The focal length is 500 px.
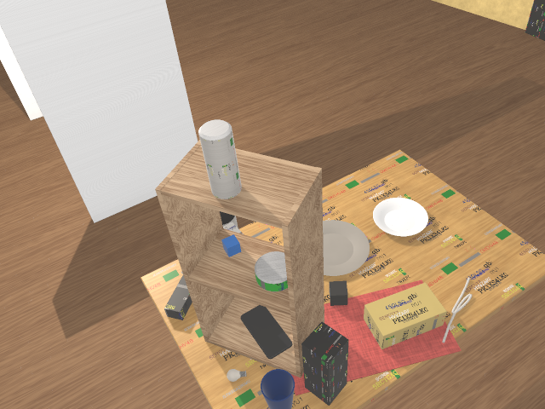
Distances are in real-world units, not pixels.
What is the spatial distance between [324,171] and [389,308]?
1587 millimetres

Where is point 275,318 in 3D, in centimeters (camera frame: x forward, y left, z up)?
(128.1, -0.8, -29.0)

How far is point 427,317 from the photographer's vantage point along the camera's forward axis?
1186mm

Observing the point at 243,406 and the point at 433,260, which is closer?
the point at 243,406

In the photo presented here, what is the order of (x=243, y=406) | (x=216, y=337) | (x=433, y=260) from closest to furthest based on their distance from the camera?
(x=243, y=406) < (x=216, y=337) < (x=433, y=260)

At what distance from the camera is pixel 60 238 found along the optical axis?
8.325 feet

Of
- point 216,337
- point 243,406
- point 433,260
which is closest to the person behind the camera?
point 243,406

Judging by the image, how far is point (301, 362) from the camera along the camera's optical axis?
1.132 metres

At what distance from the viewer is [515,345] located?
6.267ft

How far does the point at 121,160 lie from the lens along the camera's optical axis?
2.463 metres

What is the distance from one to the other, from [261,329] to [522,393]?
1.127m

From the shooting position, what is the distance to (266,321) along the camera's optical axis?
1.267 metres

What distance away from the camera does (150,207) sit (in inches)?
104.17

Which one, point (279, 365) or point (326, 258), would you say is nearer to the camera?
point (279, 365)

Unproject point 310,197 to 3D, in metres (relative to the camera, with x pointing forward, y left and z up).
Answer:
(0.890, -0.068, 0.013)

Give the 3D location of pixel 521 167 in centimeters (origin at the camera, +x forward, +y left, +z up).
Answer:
(263.5, -132.9, 19.7)

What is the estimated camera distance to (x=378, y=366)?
1.173 m

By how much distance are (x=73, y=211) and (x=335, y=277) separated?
5.855 ft

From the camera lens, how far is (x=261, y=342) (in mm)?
1226

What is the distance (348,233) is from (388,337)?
377 mm

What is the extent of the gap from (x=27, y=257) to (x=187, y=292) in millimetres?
1478

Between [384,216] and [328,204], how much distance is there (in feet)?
0.588
